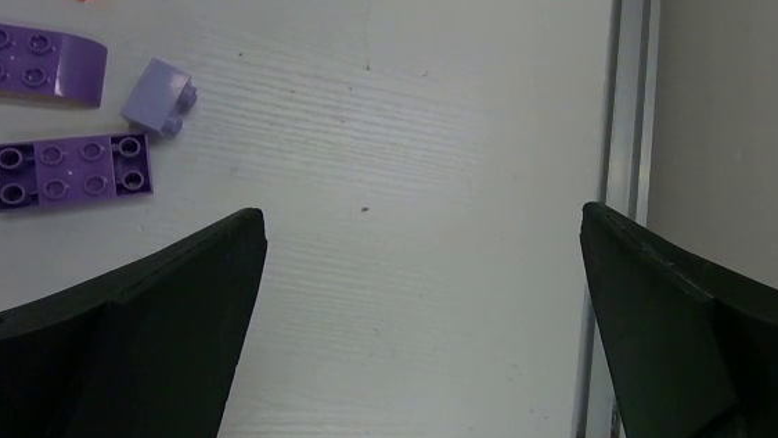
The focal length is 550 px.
Q: As a shutter curtain closes across the frame starting from the left, which is hidden last, the small purple brick seen at [164, 94] or the larger purple brick seen at [40, 63]?
A: The small purple brick.
Q: To bring the small purple brick seen at [164, 94] toward the larger purple brick seen at [40, 63], should the gripper drag it rightward in the image?
A: No.
